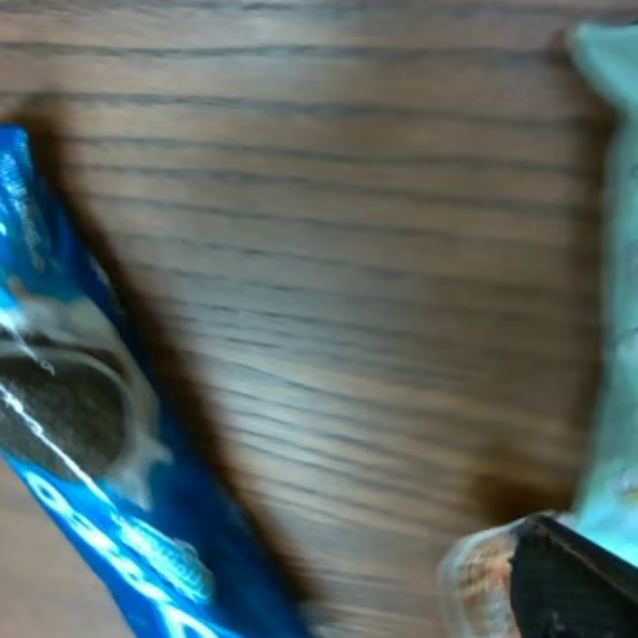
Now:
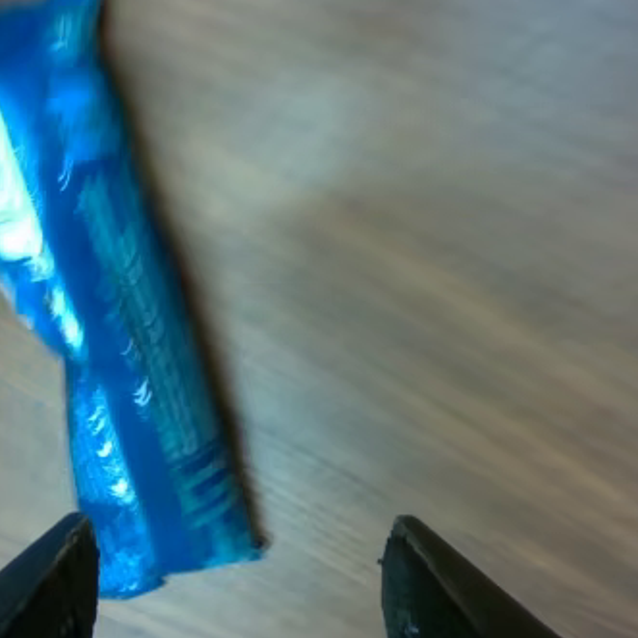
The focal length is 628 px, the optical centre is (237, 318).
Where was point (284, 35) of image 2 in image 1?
out of view
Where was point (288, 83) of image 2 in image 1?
out of view
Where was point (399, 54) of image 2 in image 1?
out of view
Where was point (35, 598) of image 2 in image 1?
on the gripper
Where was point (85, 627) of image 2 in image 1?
on the gripper
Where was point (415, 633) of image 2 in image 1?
on the gripper
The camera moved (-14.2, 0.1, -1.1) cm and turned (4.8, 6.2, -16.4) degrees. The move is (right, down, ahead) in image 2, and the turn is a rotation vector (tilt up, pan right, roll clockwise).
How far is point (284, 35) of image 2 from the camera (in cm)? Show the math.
Same point in image 1: out of view, so can't triangulate
Depth by eye ≈ 16.7 cm
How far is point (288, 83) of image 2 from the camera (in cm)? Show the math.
Same point in image 1: out of view, so can't triangulate
Depth by eye ≈ 17.1 cm
